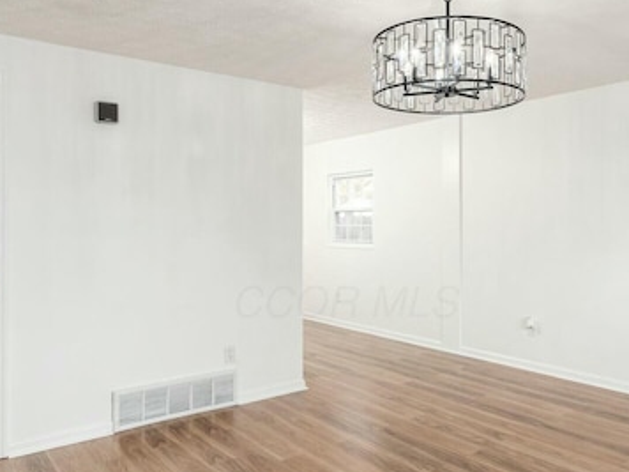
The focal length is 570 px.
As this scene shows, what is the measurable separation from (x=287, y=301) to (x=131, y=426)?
59.7 inches

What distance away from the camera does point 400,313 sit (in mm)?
6661

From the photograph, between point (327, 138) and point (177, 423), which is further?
point (327, 138)

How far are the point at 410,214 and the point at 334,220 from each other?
5.38 ft

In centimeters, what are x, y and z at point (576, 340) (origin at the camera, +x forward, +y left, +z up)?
(477, -230, -92)

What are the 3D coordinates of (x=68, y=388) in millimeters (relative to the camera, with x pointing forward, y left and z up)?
(3600, 1554, -974)

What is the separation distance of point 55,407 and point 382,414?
2164 millimetres

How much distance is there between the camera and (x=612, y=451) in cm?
322

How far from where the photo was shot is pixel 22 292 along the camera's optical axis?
3468 millimetres

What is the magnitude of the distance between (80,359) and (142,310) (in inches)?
19.7

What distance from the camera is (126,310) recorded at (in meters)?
3.84

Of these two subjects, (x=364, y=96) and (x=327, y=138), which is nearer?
(x=364, y=96)

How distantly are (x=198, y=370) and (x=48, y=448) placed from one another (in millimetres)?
1096

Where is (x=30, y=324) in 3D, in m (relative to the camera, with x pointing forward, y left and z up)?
(3.49, 1.70, -0.55)

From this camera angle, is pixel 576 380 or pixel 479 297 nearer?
pixel 576 380

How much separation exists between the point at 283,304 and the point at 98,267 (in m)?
1.47

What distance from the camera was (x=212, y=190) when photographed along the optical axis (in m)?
4.25

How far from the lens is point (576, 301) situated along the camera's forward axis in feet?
15.7

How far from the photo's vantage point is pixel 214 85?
428 cm

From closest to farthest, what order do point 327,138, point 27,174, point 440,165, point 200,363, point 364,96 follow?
1. point 27,174
2. point 200,363
3. point 364,96
4. point 440,165
5. point 327,138

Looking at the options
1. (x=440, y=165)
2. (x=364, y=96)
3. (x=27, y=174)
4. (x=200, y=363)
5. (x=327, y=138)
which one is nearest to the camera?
(x=27, y=174)

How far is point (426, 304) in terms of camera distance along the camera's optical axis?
248 inches

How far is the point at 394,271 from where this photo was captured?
6762 mm
